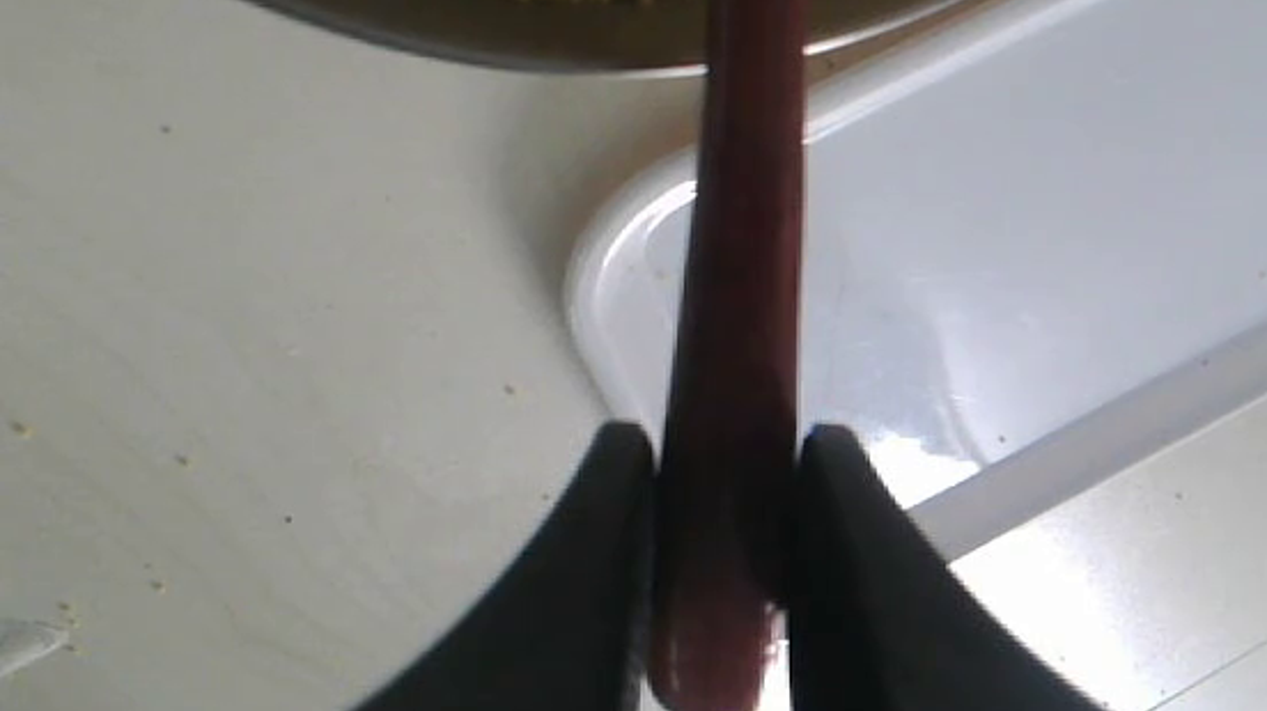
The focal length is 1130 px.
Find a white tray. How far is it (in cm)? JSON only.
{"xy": [1125, 198], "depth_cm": 28.1}
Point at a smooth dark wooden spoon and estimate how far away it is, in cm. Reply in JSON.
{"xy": [726, 471], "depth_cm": 10.8}
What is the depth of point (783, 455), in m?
0.110
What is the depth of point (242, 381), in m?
0.208
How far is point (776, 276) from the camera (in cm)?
10.8
